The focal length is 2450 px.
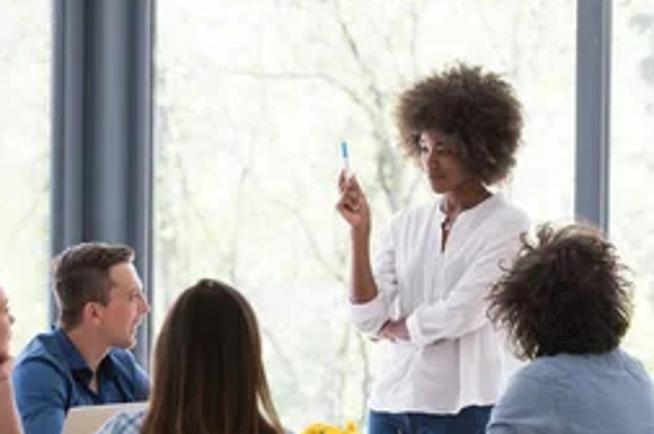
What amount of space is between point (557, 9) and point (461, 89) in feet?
7.22

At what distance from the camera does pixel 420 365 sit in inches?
229

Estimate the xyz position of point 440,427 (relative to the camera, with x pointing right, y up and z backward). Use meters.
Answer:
(0.27, -0.50, -5.83)

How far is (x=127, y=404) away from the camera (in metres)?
5.34

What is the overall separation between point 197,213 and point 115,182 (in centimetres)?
31

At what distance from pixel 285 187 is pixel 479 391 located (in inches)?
104

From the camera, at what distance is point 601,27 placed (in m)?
7.86

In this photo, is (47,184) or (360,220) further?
(47,184)

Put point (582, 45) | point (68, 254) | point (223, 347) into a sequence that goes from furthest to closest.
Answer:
point (582, 45), point (68, 254), point (223, 347)

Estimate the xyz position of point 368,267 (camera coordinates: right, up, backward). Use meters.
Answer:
(0.10, -0.12, -5.81)

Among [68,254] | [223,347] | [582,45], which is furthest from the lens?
[582,45]

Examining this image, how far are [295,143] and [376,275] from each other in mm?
2426

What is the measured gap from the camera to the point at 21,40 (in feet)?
27.2

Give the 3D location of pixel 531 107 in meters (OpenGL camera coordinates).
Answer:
(0.66, 0.36, -7.99)

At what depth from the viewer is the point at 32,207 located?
8393mm

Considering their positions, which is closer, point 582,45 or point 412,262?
point 412,262

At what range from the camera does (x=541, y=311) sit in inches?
191

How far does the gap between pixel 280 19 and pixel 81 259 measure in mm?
3041

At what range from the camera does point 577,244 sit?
15.9 ft

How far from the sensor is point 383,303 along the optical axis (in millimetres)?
5903

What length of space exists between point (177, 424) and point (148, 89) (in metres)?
4.50

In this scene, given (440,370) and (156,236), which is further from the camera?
(156,236)

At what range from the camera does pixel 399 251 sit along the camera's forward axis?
19.5 feet
